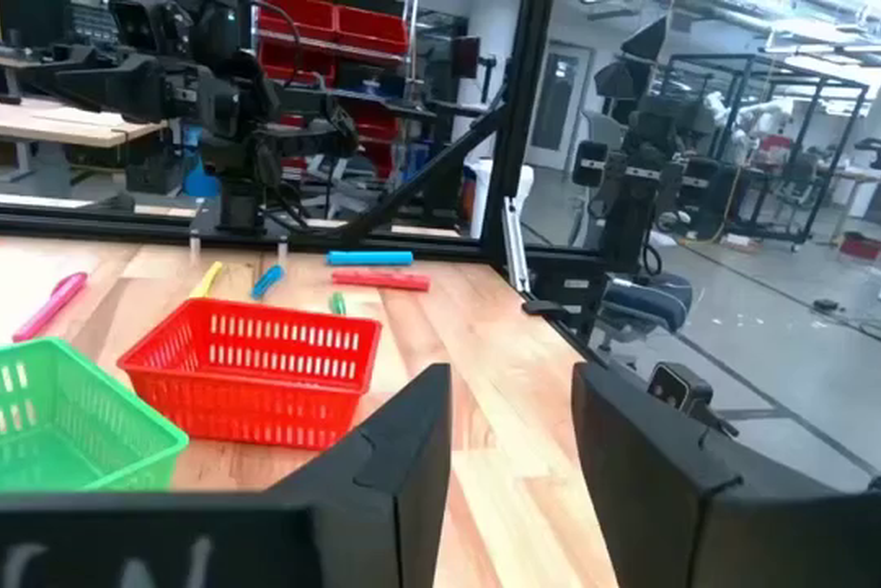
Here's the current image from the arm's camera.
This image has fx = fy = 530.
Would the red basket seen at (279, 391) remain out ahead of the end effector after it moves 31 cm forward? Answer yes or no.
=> No
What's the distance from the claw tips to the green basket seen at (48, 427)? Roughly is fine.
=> 34 cm
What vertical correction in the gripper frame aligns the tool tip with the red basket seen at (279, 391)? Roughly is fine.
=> Down: 11 cm
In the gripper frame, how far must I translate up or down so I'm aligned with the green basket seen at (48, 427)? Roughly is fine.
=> Down: 12 cm
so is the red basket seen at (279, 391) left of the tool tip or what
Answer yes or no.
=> Yes
